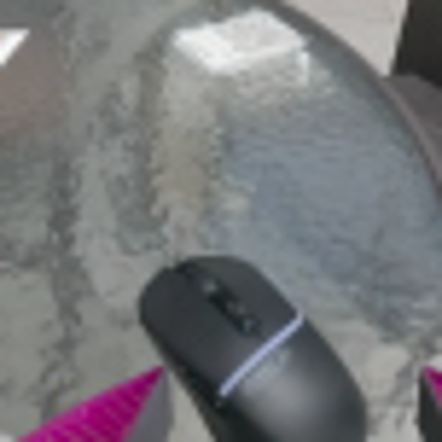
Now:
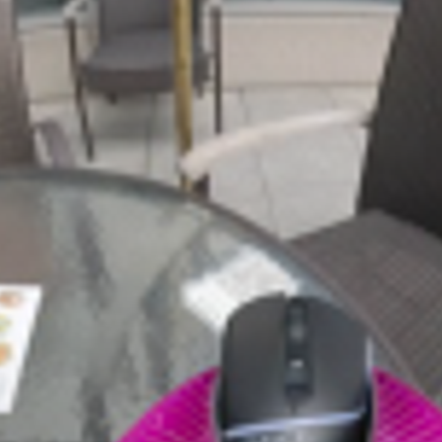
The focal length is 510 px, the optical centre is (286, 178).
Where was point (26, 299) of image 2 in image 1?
[8, 40]
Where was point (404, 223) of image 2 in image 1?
[438, 89]
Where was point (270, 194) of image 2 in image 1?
hidden
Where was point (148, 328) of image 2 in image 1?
[127, 61]
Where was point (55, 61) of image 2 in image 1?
out of view
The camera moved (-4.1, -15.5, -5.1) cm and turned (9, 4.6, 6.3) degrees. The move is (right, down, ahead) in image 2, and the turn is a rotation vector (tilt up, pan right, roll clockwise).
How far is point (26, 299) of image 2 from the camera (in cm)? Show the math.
Same point in image 1: (8, 40)
Lens distortion: too large to triangulate
Depth ≈ 45.7 cm
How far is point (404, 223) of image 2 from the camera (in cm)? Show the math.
Same point in image 1: (438, 89)
Lens distortion: too large to triangulate
Depth ≈ 116.1 cm
